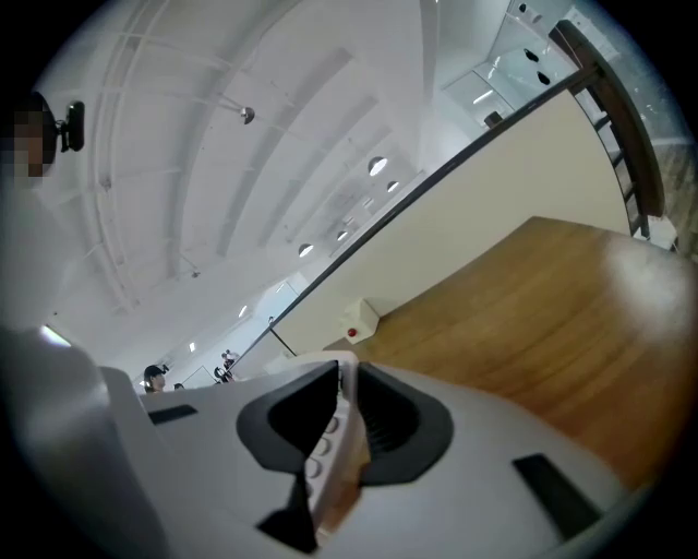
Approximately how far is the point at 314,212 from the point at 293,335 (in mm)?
4845

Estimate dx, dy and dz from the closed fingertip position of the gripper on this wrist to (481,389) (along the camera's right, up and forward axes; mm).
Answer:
(182, -92, 56)

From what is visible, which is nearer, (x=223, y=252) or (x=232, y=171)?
(x=232, y=171)

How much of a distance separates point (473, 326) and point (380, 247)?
0.352 metres

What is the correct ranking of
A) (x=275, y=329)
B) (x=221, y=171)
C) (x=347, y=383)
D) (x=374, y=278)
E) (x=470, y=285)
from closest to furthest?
(x=347, y=383)
(x=470, y=285)
(x=374, y=278)
(x=275, y=329)
(x=221, y=171)

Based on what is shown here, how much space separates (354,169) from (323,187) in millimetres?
1020

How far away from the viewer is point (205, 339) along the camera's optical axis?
4.273 meters

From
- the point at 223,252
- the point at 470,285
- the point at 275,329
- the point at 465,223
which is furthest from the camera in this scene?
the point at 223,252

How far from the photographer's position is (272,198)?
11.478 ft

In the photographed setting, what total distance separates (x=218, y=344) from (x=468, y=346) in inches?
266.36

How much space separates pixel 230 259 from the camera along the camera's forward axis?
3.940m

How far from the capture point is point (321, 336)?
2.556ft

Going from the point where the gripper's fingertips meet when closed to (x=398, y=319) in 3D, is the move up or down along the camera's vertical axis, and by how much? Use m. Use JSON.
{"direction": "down", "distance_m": 0.071}

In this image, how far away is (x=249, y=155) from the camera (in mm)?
2255

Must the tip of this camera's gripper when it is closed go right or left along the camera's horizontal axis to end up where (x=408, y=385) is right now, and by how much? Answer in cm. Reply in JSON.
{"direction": "right", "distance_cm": 3.6}

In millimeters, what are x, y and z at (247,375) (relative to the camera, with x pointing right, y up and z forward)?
(-1108, -1007, 1451)

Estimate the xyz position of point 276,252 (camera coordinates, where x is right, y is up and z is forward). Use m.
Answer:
(-2.501, 0.945, 5.231)

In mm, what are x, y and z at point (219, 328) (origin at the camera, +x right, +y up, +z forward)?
(-4392, -1585, 4567)

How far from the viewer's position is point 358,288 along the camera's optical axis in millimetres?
606

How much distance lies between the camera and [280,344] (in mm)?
953

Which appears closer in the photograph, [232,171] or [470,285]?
[470,285]

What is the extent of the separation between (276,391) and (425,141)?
4590 mm

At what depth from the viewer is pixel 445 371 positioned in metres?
0.233

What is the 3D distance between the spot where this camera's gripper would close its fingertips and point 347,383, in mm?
18

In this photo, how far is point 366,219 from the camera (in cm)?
533.0

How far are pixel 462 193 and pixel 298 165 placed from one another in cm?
390.8
